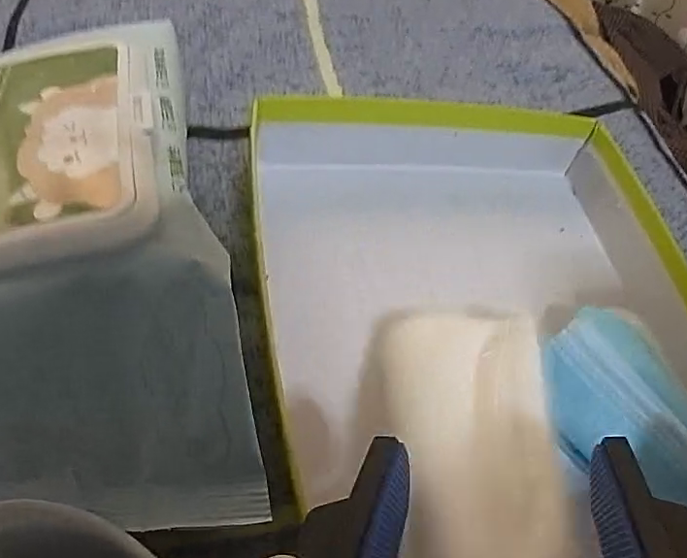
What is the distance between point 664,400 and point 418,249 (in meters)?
0.104

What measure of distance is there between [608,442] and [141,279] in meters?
0.100

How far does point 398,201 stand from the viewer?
23.2 centimetres

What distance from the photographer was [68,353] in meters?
0.115

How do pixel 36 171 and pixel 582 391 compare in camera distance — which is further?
pixel 582 391

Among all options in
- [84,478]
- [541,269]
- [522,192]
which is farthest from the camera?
[522,192]

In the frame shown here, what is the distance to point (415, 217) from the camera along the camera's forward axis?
23.0 centimetres

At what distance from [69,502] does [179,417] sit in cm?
3.4

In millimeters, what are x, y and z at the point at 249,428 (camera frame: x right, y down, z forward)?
(-22, 33, 131)

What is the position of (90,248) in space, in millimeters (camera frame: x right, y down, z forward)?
(-53, -6, 116)

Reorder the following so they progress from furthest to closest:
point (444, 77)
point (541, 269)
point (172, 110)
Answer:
point (444, 77), point (541, 269), point (172, 110)

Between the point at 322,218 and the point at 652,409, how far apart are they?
5.19 inches

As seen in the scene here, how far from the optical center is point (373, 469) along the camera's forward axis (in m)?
0.107

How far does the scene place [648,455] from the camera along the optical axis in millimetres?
155

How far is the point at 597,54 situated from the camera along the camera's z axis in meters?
0.320

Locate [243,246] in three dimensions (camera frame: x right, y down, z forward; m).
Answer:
(-0.035, -0.011, 0.207)

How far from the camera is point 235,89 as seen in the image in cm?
25.8

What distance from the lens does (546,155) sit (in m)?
0.252

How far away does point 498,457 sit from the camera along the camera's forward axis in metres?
0.154

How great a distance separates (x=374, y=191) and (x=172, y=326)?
0.126m

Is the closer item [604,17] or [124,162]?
[124,162]

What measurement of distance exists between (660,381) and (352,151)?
0.462ft

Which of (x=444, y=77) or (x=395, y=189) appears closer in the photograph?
(x=395, y=189)
